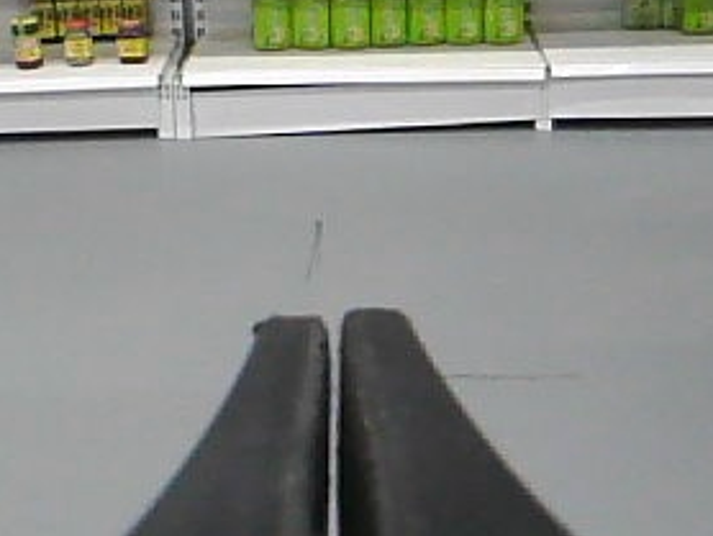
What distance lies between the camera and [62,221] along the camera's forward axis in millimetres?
2688

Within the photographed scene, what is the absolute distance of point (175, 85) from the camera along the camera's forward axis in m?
3.09

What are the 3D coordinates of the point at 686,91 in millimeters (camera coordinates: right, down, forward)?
(797, -429, 3077)

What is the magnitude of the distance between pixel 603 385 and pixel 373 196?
87.7 cm

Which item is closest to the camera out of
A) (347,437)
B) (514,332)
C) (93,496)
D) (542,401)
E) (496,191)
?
(347,437)

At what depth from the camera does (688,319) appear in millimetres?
2241

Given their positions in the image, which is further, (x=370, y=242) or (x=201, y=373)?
(x=370, y=242)

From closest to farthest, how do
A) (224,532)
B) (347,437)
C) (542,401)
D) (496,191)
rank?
(224,532) → (347,437) → (542,401) → (496,191)

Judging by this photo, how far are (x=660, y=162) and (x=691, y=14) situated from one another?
1.729 feet

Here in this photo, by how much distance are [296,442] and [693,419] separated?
6.369ft

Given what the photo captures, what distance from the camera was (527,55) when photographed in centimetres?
317.9

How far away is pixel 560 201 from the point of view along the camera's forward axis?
107.20 inches

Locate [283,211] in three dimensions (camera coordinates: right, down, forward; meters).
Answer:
(-0.158, -0.120, 2.716)

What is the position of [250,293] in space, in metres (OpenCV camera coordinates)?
(-0.197, 0.047, 2.358)

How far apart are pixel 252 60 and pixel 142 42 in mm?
284

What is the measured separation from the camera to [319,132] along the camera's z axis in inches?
123.98

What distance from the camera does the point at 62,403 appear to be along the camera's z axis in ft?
6.67

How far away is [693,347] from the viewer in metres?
2.15

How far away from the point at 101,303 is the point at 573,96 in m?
1.33

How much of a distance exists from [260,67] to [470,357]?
4.163ft

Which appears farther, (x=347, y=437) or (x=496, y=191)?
(x=496, y=191)

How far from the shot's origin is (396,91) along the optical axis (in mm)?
3089

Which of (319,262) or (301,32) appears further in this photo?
(301,32)
